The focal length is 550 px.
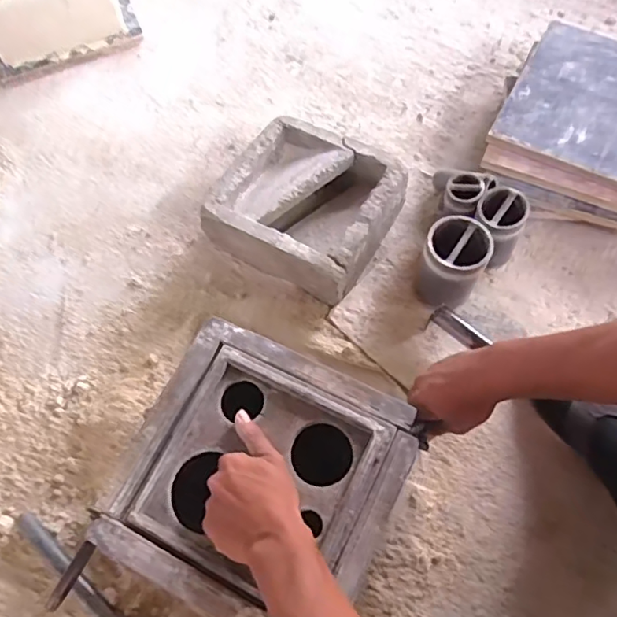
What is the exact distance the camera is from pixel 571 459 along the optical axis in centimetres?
64.7

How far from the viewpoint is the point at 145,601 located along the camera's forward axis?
0.580 metres

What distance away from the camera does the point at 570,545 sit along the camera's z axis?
2.005 ft

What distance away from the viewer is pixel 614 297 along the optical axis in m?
0.724

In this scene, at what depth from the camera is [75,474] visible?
0.644 metres

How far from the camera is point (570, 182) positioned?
0.719m

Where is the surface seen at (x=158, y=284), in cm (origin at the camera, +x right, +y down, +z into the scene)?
(-20.3, -3.3, 74.7)

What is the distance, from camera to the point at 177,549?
1.635ft

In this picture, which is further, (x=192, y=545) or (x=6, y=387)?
(x=6, y=387)

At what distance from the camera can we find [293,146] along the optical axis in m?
0.750

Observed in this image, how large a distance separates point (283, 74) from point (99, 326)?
0.496 m

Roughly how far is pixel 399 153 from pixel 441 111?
4.04 inches

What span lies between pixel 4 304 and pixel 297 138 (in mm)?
461

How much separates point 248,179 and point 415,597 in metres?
0.530

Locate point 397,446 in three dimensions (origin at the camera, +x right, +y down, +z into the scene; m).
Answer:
(0.086, 0.133, 0.532)

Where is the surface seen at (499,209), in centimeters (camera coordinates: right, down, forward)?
(23.7, -12.3, 68.4)

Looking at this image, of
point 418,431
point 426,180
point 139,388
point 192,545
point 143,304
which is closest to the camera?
point 192,545

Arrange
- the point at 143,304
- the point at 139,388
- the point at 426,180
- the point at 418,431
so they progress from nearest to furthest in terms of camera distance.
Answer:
the point at 418,431
the point at 139,388
the point at 143,304
the point at 426,180

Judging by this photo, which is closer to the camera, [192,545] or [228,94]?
[192,545]

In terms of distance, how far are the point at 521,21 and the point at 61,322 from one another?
35.20 inches

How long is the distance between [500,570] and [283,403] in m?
0.305

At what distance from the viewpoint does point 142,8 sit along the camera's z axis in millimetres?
924

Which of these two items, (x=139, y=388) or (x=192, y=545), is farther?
(x=139, y=388)
